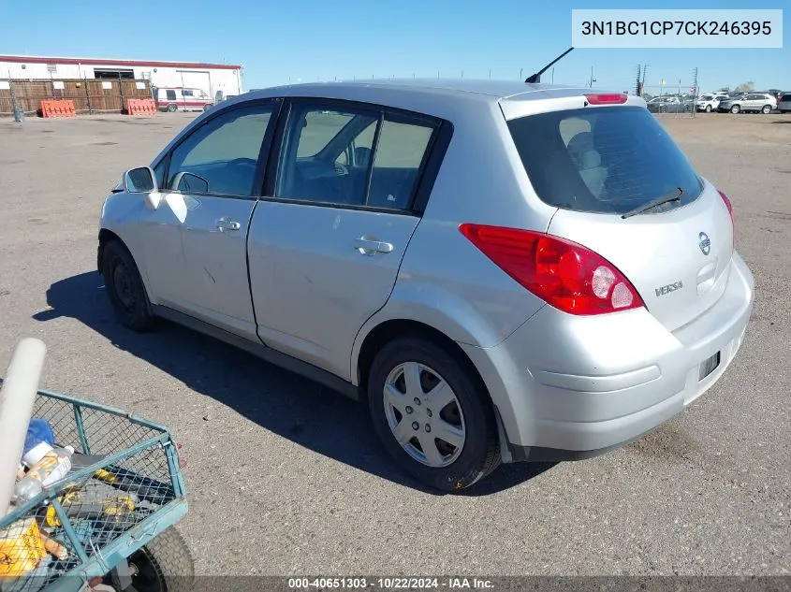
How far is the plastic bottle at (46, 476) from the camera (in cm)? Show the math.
Edge pixels: (14, 486), (74, 449)
Real span ≈ 24.2 cm
Apparent span = √((74 - 14)² + (486 - 449)²) = 70 px
Focal length ≈ 660 px
Distance = focal length × real span / apparent span = 660 × 24.2 / 70 = 228.2 cm
